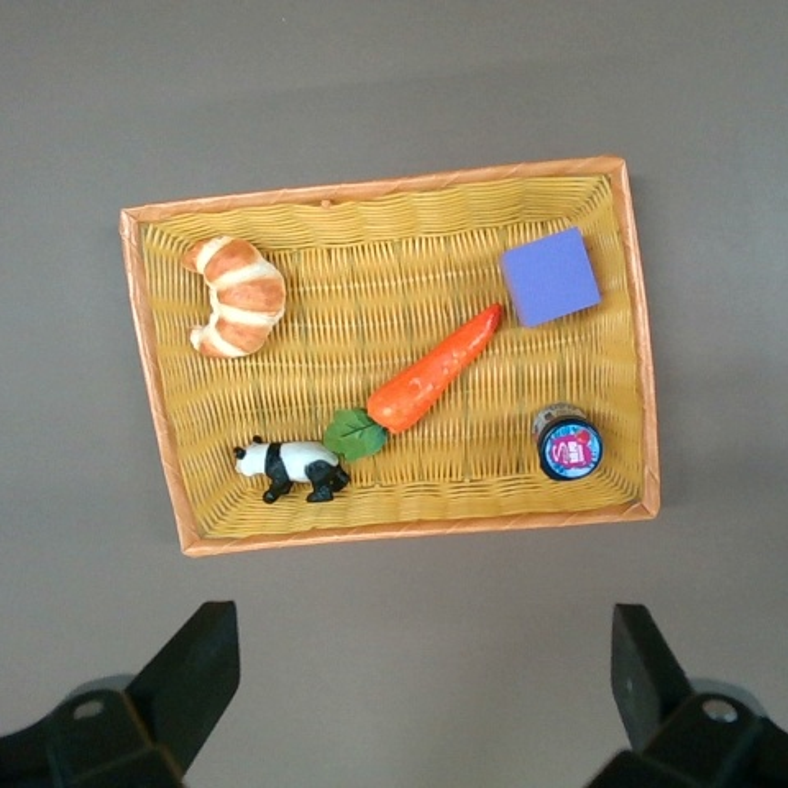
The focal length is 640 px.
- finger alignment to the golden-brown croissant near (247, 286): 16.2 cm left, 12.2 cm up
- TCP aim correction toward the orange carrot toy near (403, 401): 4.1 cm left, 3.0 cm up
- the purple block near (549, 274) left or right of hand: right
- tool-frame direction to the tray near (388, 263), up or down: up
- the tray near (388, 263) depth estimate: 54.6 cm
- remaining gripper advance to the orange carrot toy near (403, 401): 36.2 cm
